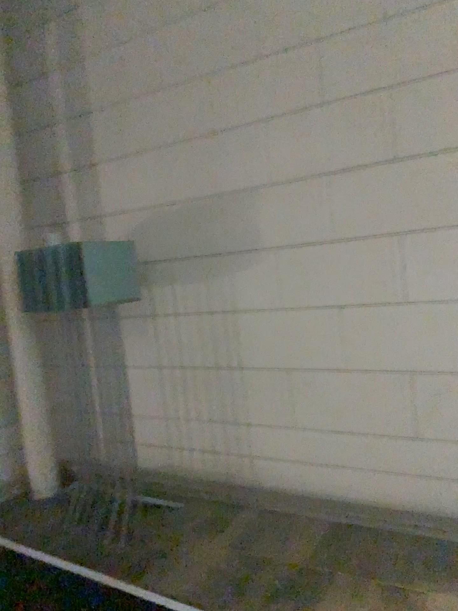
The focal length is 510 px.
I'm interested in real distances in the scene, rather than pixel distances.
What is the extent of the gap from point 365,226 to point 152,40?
1997mm

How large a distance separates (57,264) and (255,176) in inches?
53.5

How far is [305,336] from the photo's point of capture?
3.23 meters

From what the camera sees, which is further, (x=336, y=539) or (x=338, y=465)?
(x=338, y=465)

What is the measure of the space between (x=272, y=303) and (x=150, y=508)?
1.57 m

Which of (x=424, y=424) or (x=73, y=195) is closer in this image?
(x=424, y=424)

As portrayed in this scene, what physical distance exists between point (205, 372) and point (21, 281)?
4.53 ft

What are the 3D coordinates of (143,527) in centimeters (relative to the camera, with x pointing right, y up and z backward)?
(-52, -140, -312)

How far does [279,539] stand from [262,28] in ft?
9.95

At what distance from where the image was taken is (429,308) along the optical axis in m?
2.83

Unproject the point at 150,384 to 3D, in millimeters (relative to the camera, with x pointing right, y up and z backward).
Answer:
(-597, -657, -3904)

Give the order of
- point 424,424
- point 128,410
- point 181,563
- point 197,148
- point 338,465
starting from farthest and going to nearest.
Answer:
point 128,410
point 197,148
point 338,465
point 424,424
point 181,563

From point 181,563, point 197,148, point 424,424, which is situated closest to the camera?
point 181,563

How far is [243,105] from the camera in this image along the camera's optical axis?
10.7 feet

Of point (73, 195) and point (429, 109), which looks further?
point (73, 195)

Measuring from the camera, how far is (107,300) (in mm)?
3211

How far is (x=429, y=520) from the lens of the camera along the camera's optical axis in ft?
9.28

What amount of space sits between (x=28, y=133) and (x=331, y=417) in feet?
10.9

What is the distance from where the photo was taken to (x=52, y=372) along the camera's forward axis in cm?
418

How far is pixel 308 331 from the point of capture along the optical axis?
321 centimetres

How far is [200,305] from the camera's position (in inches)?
142

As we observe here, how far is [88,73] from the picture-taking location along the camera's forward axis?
3.86m

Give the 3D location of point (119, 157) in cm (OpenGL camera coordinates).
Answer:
(-82, 106, -381)
